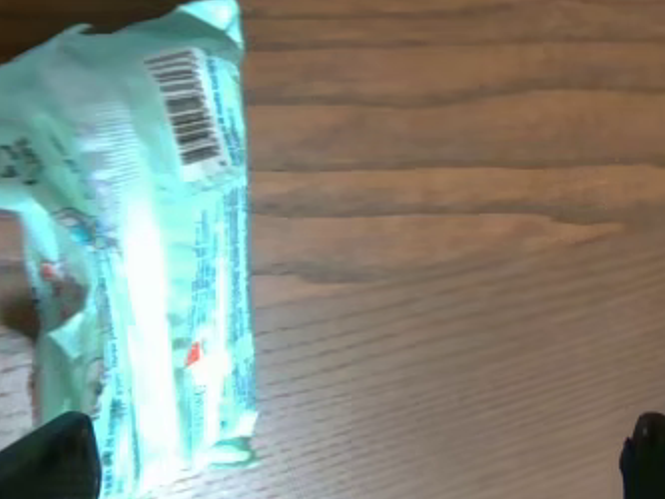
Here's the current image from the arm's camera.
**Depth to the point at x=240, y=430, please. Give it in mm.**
163mm

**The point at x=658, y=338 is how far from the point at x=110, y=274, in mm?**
210mm

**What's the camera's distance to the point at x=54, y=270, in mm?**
144mm

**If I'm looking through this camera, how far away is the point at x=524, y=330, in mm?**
224mm

